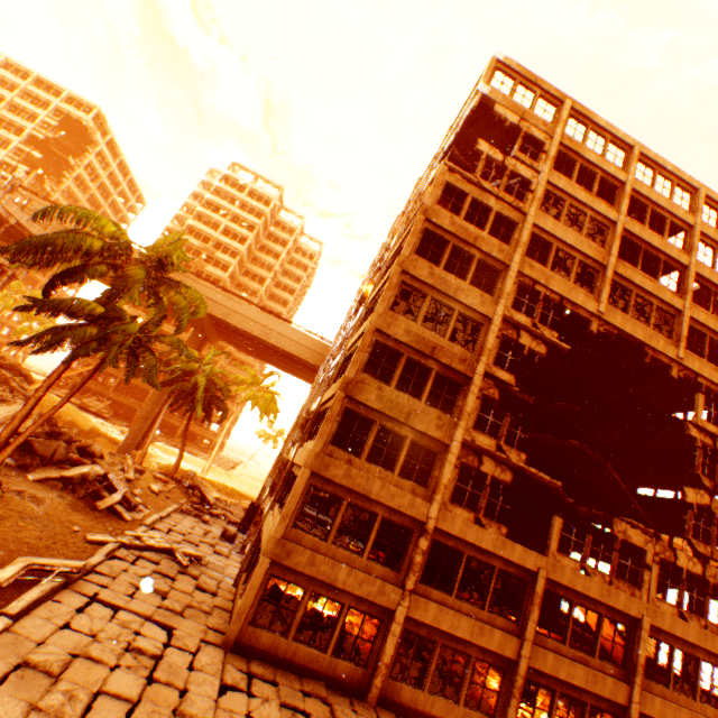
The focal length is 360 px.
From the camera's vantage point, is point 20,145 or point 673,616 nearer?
point 673,616

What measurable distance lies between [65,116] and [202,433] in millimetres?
57080

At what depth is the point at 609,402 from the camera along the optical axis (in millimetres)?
25219

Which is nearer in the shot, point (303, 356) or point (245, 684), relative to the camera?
point (245, 684)

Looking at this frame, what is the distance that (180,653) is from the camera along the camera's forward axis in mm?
9766

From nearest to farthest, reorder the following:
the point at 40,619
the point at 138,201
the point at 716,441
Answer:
the point at 40,619, the point at 716,441, the point at 138,201

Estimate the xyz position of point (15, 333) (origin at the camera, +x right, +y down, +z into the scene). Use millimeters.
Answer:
(-42114, -3092, 43969)

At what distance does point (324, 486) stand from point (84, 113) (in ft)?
250

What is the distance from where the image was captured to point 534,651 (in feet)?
43.0

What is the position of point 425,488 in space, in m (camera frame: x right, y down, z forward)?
(2.55, 4.94, 13.70)

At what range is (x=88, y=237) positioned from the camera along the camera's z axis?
1352 cm

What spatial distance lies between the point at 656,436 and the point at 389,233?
88.7 ft

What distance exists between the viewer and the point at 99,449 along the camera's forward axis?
21609 millimetres

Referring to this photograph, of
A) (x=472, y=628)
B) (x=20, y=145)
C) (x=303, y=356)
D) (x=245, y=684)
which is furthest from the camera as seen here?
(x=20, y=145)

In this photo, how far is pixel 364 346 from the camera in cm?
1422

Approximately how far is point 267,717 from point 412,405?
9.86m

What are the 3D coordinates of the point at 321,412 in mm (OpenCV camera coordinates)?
(-1819, 2579, 17375)

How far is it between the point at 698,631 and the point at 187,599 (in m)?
20.5

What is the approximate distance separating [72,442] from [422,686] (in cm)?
2088

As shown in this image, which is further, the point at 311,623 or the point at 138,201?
the point at 138,201

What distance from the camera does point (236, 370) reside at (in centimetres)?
6638

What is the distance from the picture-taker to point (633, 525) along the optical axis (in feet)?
50.6

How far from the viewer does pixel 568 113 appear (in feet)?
68.0
